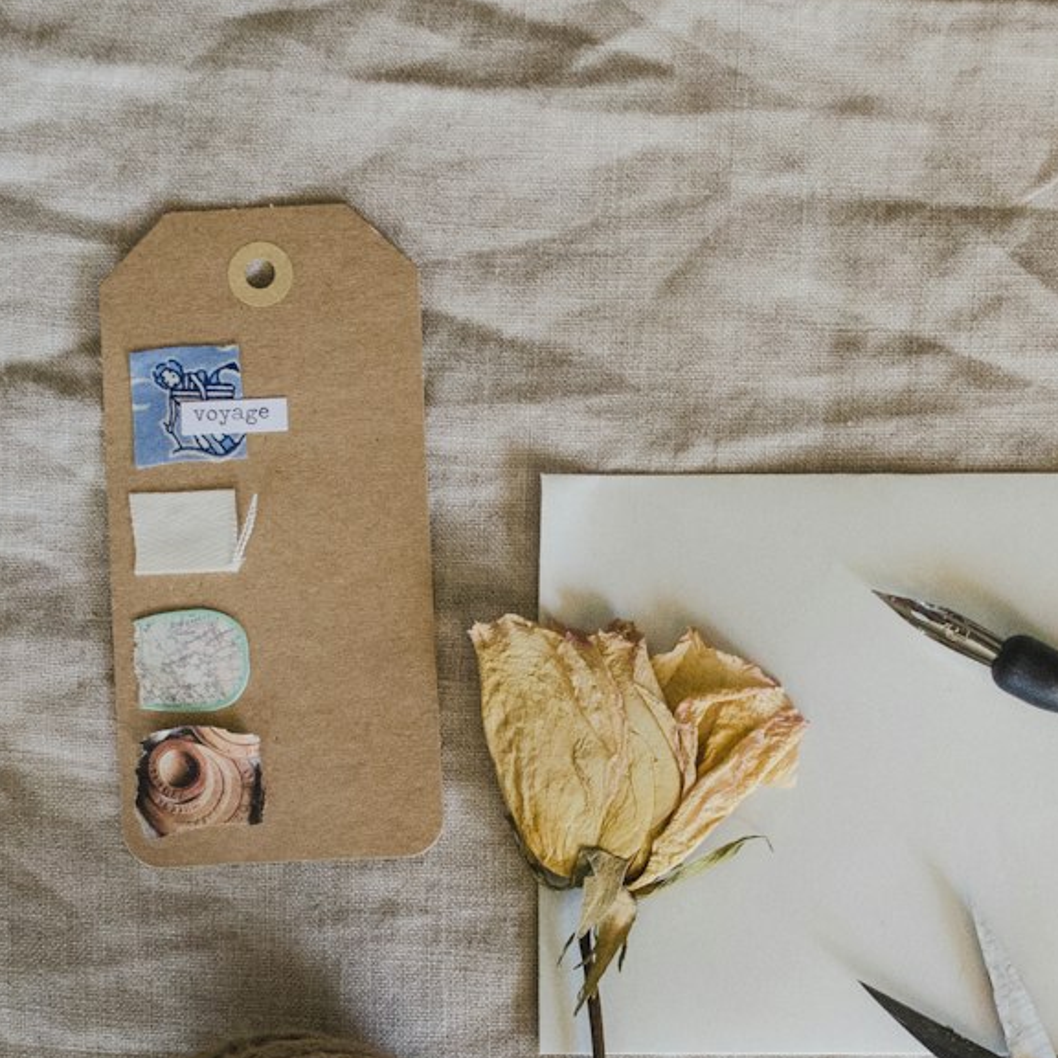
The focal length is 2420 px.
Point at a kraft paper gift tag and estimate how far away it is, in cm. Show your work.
Pixel: (309, 557)
Opposite edges: (248, 210), (298, 855)
Size in pixels = √((298 - 248)² + (855 - 210)²) = 647 px
Physical size ≈ 13.4 cm
Distance = focal length · physical size / size in pixels = 2420 · 13.4 / 647 = 50.1 cm
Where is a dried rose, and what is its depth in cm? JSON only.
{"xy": [623, 809], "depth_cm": 47.3}
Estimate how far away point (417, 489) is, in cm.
49.9
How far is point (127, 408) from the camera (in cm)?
50.1
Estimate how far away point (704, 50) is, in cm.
49.9
